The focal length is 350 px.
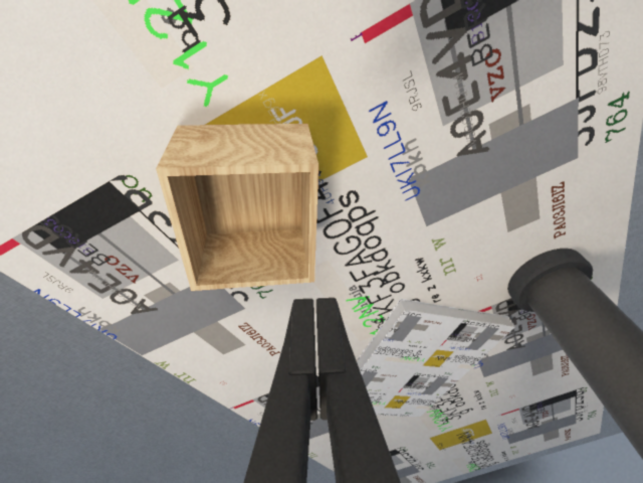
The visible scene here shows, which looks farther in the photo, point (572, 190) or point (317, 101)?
point (572, 190)

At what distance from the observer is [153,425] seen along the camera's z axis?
7.572ft

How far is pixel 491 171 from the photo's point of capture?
31.7 centimetres

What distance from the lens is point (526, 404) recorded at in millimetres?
660

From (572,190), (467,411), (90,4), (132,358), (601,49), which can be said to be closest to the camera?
(90,4)

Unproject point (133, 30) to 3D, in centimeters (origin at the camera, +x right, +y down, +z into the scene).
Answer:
(-11.7, -13.1, 21.7)

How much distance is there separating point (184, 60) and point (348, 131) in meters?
0.125

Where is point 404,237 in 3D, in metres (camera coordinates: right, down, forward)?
(0.084, -0.004, 0.355)

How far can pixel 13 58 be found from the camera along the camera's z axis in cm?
21.8

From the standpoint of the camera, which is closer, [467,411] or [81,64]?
[81,64]

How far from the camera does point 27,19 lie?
20.7cm

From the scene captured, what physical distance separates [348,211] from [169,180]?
16.3 cm

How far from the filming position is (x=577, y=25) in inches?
9.78

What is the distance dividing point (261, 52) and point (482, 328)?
15.80 inches

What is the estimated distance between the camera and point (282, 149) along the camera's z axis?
23.0 cm

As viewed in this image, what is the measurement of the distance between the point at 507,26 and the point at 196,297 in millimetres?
358

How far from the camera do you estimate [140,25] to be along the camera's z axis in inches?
8.49
